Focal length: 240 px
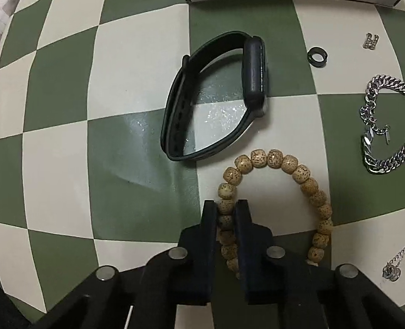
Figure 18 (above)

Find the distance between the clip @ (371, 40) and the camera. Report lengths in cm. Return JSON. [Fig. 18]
{"answer_cm": 11.9}

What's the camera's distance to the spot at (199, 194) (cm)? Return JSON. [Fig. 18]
{"answer_cm": 13.3}

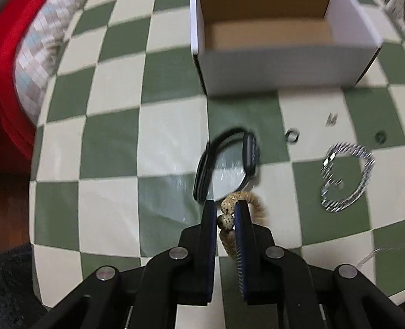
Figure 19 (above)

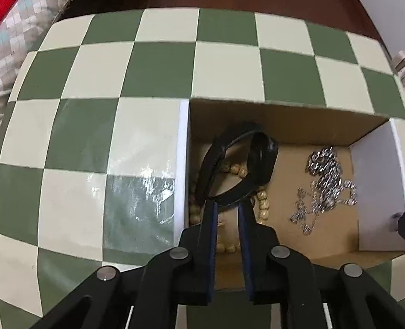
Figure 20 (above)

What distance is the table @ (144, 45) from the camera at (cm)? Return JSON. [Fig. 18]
{"answer_cm": 14.4}

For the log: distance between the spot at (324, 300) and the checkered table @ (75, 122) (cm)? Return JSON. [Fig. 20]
{"answer_cm": 25.0}

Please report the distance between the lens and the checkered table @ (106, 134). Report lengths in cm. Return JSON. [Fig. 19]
{"answer_cm": 25.1}

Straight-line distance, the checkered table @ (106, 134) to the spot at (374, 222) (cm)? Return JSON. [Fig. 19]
{"answer_cm": 30.0}

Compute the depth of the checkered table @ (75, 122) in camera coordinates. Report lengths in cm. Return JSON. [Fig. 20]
{"answer_cm": 21.9}

